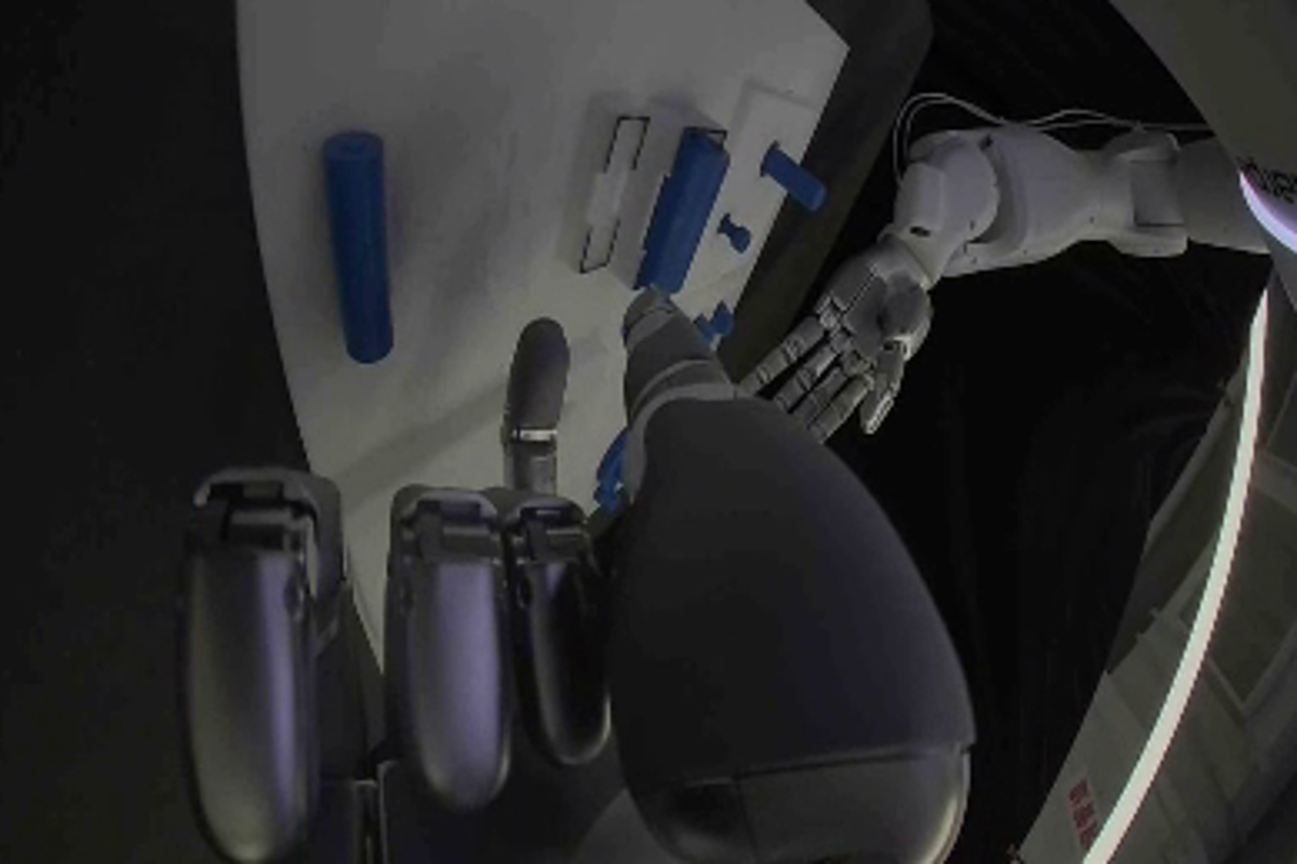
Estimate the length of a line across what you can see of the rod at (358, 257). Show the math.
True size: about 5.0 cm
Opposite edges: (350, 131), (366, 361)
Size in the image = sqrt((366 - 350)^2 + (361 - 131)^2) = 231 px
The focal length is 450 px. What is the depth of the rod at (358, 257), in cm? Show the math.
Distance from the camera = focal length * true size / size in the image = 450 * 5.0 / 231 = 9.7 cm
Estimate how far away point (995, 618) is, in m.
0.714
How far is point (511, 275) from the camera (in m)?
0.164
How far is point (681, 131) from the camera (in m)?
0.160
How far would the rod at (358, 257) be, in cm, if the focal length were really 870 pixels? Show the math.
Distance from the camera = focal length * true size / size in the image = 870 * 5.0 / 231 = 18.8 cm
